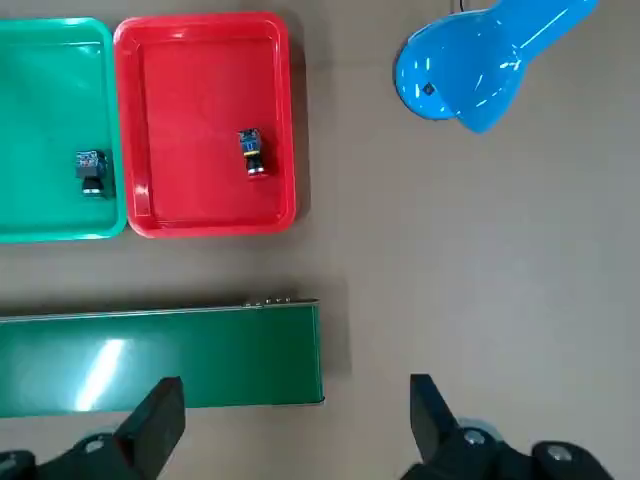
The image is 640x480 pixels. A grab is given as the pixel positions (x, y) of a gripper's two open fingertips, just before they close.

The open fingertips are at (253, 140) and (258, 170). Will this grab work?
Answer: No

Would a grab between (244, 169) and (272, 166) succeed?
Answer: Yes

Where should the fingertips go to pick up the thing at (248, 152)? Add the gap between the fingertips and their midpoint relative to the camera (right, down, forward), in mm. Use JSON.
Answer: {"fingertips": [[241, 159], [270, 152]], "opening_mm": 48, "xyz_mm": [-103, -136, 612]}

